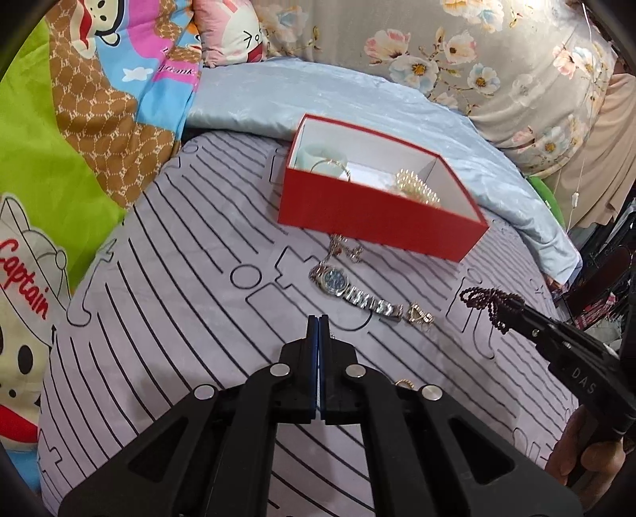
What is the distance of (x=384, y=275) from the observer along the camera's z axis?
0.760 feet

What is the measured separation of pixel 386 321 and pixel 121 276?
23.2 centimetres

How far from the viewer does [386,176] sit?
36.9 cm

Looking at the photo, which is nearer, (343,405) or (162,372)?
(343,405)

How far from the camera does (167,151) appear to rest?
296 millimetres

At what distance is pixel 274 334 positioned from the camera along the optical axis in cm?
17.1

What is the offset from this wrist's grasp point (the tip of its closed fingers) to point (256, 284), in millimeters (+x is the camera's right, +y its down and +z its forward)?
(-50, -13, 61)

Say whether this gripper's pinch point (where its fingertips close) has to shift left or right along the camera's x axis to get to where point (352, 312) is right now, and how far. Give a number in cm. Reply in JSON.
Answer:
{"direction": "right", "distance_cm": 2.9}

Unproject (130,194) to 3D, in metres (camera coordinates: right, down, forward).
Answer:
(-0.271, -0.092, 0.269)

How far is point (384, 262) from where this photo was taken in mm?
242

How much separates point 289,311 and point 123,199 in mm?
293

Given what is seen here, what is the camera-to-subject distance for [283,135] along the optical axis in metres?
0.34

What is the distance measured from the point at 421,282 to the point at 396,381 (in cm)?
11.0

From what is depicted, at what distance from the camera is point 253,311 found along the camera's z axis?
17.7 centimetres

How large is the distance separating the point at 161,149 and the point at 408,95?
3.133 ft

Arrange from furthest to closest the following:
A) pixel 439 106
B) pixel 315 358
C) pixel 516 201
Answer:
1. pixel 439 106
2. pixel 516 201
3. pixel 315 358

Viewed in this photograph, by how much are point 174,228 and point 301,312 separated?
142mm

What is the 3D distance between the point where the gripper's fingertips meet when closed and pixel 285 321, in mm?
56

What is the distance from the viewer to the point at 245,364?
15.1 cm

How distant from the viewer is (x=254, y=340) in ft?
0.54

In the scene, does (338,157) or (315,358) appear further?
(338,157)

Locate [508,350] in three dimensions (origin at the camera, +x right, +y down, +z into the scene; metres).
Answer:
(0.223, 0.107, 0.205)

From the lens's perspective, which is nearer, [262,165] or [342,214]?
[342,214]

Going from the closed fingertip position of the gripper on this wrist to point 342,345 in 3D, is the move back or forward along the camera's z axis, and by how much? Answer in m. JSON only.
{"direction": "back", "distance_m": 0.032}

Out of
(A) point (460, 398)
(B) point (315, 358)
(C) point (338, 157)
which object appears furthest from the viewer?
(C) point (338, 157)

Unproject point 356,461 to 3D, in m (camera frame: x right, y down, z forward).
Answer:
(0.027, 0.140, 0.124)

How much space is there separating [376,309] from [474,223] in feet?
0.48
